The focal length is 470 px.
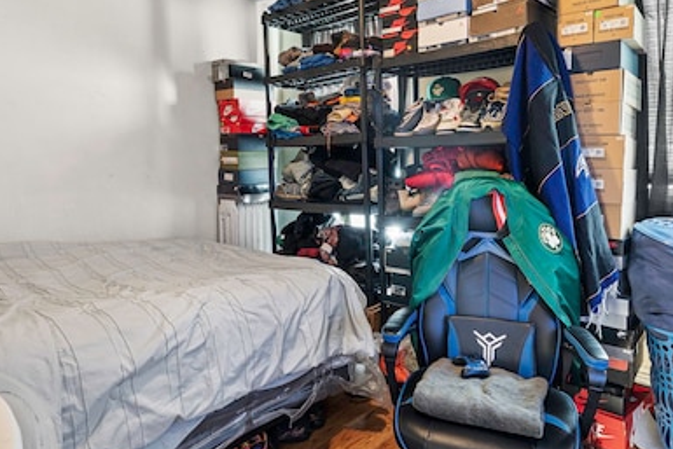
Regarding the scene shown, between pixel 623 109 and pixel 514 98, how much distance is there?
497 mm

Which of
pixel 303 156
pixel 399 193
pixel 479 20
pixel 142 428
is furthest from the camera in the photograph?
pixel 303 156

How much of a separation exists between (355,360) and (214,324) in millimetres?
811

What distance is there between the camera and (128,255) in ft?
8.23

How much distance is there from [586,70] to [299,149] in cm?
198

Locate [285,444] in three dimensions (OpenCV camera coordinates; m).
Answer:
(-0.22, 0.94, 2.14)

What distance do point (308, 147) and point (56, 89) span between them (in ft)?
5.14

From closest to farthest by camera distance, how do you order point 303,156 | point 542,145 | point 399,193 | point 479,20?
point 542,145 < point 479,20 < point 399,193 < point 303,156

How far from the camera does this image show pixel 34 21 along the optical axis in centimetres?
253

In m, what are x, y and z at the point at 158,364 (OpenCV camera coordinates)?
(-0.57, 0.43, 1.52)

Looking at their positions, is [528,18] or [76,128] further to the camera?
[76,128]

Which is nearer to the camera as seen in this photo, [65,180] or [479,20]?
[479,20]

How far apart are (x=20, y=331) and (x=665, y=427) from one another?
92.4 inches

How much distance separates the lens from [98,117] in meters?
2.86

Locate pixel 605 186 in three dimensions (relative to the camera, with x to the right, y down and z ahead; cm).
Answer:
(116, -18, 202)

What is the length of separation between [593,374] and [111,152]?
2.82 meters

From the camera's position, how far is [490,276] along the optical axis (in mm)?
1737

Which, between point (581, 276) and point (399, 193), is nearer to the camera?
point (581, 276)

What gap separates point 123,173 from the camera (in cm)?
301

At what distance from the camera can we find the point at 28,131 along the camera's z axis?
2583mm

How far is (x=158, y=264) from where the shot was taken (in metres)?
2.36

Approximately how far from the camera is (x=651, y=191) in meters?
2.21

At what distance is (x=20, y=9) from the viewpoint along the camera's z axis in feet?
8.08
